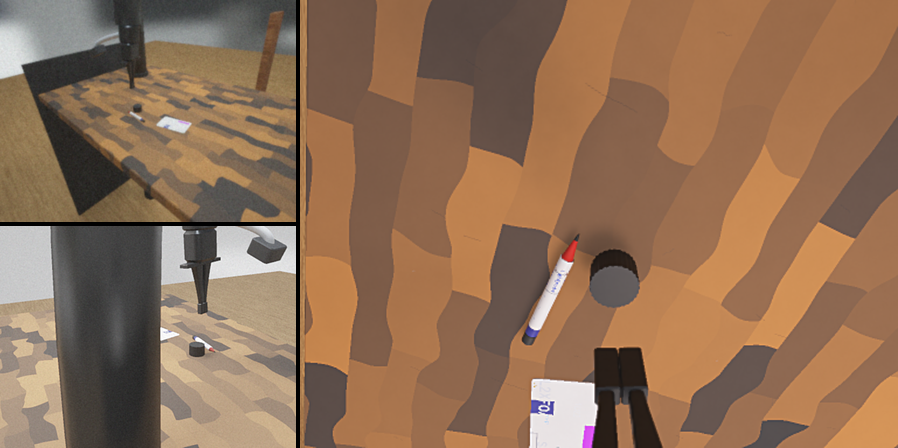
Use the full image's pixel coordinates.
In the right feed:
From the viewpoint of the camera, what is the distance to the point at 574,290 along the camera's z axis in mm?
215

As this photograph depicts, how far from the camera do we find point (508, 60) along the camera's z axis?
16.1 cm

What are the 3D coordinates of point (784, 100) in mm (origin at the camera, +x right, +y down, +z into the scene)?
(92, -62, 167)

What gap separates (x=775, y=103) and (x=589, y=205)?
0.108 metres

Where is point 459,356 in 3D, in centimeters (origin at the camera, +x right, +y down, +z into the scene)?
(-9.9, 9.4, 23.9)

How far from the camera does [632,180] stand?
18.4 cm

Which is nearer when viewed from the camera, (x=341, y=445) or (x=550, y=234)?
(x=550, y=234)

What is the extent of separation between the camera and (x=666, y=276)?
0.210 meters

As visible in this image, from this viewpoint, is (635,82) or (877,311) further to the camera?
(877,311)

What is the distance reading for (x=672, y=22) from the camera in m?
0.154

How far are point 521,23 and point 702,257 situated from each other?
15.8cm

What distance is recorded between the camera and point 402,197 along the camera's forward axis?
19.0cm

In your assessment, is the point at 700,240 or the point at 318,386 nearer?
the point at 700,240

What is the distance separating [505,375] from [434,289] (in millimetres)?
84

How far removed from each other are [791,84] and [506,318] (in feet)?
0.697

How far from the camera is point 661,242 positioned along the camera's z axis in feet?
0.656

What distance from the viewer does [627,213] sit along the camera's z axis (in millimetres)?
192
